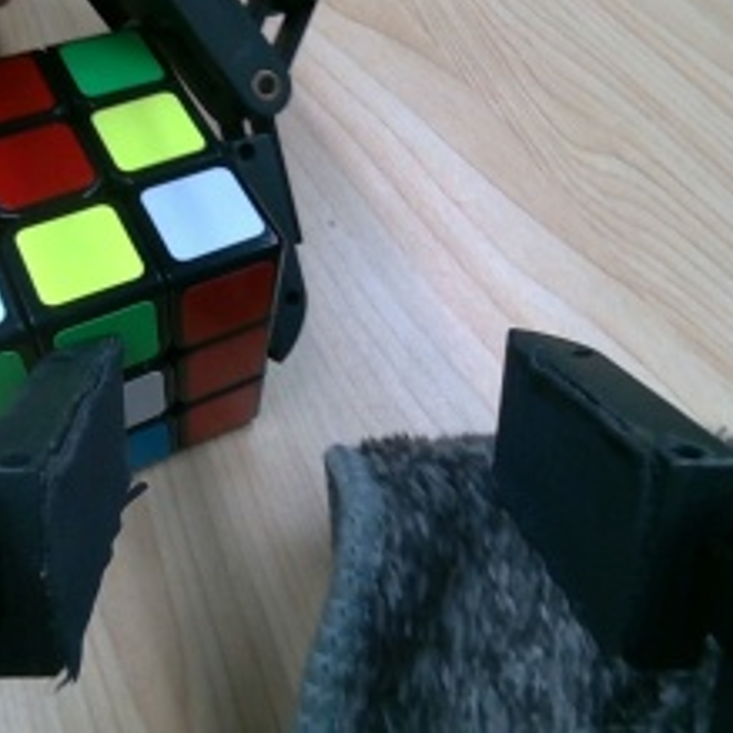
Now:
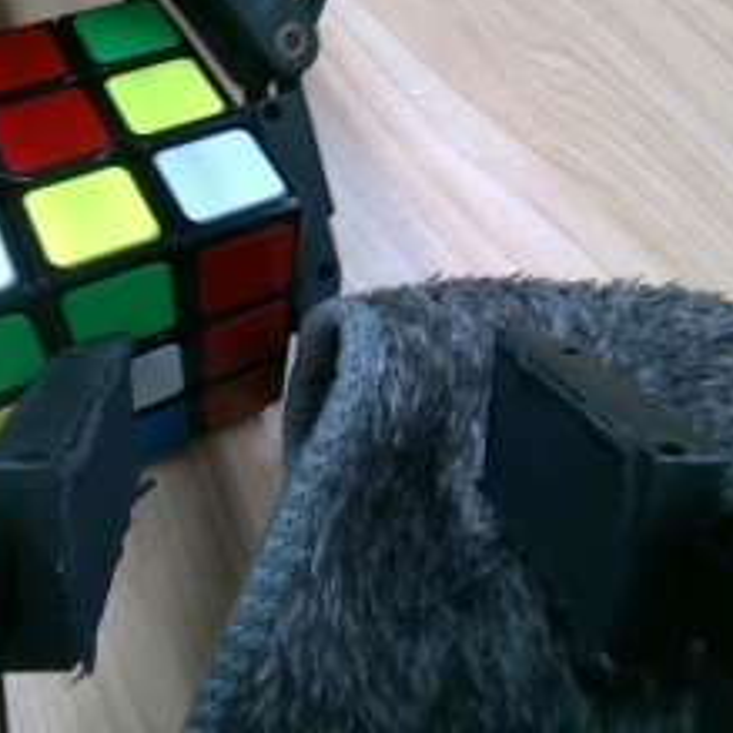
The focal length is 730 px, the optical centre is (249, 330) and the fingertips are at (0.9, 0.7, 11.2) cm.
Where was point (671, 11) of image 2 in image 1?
[721, 110]
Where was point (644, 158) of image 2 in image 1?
[707, 270]
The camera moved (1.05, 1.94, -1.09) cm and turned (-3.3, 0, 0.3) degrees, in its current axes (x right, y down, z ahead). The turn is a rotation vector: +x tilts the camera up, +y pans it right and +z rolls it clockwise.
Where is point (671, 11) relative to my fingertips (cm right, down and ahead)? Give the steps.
In image 1: (721, 110)
Lens distortion: small
With the camera's turn undone = (721, 110) rotated by (3.3, 0, -0.3) degrees = (729, 61)
Shift in x = 729 − 671 = 58 px
Pixels from centre = 729 − 249 = 480 px
Depth = (focal length × move right − pixels from centre × move ahead) / shift = (730 × 1.05 − 480 × (-1.09)) / 58 = (766.5 − (-523.2)) / 58 = 1289.7 / 58 = 22.2 cm
Right of the camera = (x − centre x) × depth / focal length = (671 − 249) × 22.2 / 730 = 12.8 cm
Down from the camera = (y − centre y) × depth / focal length = (11 − 330) × 22.2 / 730 = -9.7 cm
Offset = (right, down, depth) − fingertips = (12.8, -9.7, 22.2) − (0.9, 0.7, 11.2) = (11.9, -10.4, 11.0) cm
Would closing now pinch that exact spot? no
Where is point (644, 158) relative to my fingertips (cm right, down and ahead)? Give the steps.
In image 1: (707, 270)
Lens distortion: small
With the camera's turn undone = (707, 270) rotated by (3.3, 0, -0.3) degrees = (710, 225)
Shift in y = 225 − 158 = 67 px
Pixels from centre = 225 − 330 = -105 px
Depth = (focal length × move down − pixels from centre × move ahead) / shift = (730 × 1.94 − (-105) × (-1.09)) / 67 = (1416.2 − 114.45) / 67 = 1301.75 / 67 = 19.4 cm
Right of the camera = (x − centre x) × depth / focal length = (644 − 249) × 19.4 / 730 = 10.5 cm
Down from the camera = (y − centre y) × depth / focal length = (158 − 330) × 19.4 / 730 = -4.6 cm
Offset = (right, down, depth) − fingertips = (10.5, -4.6, 19.4) − (0.9, 0.7, 11.2) = (9.6, -5.3, 8.2) cm
Would closing now pinch that exact spot? no
